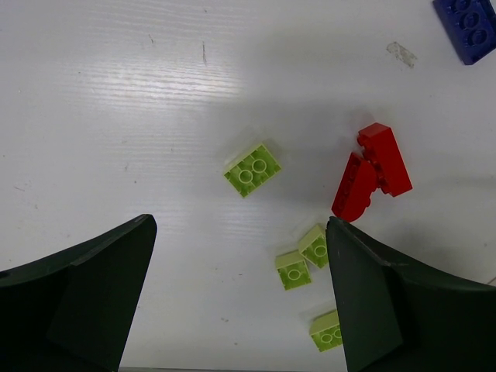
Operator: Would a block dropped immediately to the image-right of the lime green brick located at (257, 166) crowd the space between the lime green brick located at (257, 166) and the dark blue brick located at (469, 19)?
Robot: yes
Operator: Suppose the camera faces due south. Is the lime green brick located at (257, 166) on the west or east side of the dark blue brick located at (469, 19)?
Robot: east
